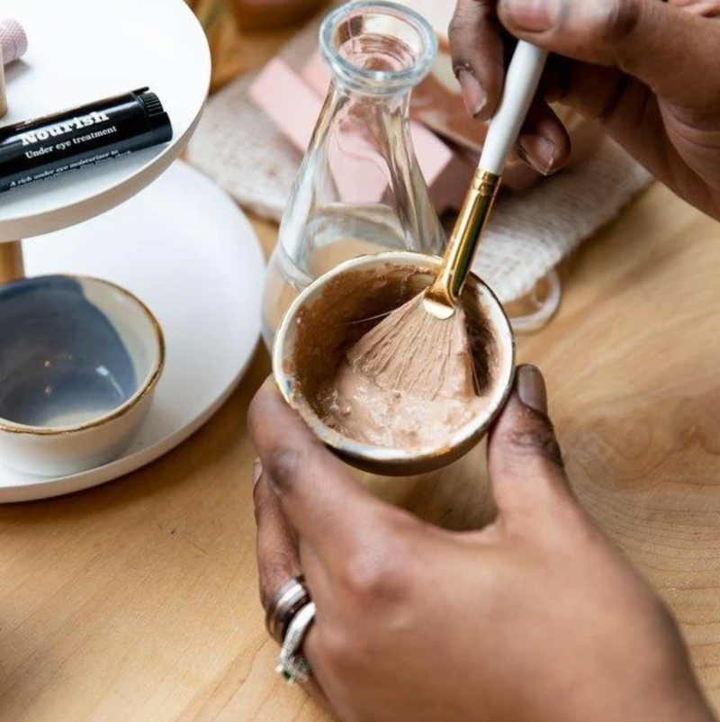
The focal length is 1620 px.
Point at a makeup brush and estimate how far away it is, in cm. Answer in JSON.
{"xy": [436, 311], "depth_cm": 49.7}
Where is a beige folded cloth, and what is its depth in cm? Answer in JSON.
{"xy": [512, 221], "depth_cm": 65.4}
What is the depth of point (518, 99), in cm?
48.8
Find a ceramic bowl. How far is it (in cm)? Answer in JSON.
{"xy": [363, 309], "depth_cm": 52.3}
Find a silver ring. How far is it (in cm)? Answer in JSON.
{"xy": [294, 646], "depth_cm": 47.1}
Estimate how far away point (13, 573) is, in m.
0.547
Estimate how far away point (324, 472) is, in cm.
45.3
